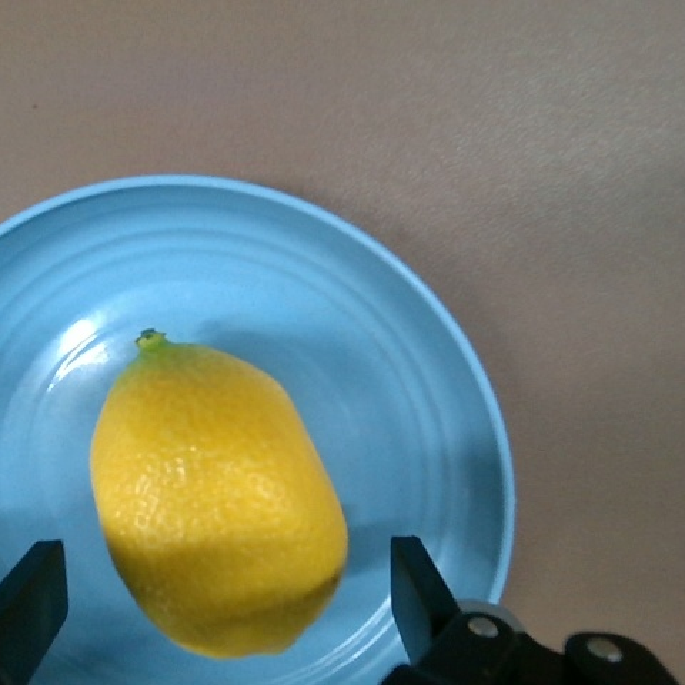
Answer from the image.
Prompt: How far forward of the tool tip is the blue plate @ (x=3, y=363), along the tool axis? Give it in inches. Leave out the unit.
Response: 0.8

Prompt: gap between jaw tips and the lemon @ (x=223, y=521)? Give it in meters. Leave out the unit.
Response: 0.045

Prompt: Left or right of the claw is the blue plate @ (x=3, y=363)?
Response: left

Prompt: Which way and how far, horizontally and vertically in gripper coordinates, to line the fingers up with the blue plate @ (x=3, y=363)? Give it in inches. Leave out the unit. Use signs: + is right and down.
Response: (-2.9, -2.0)

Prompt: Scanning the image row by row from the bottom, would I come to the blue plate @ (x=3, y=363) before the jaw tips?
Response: no

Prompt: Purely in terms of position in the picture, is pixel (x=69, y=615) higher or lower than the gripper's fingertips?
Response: lower

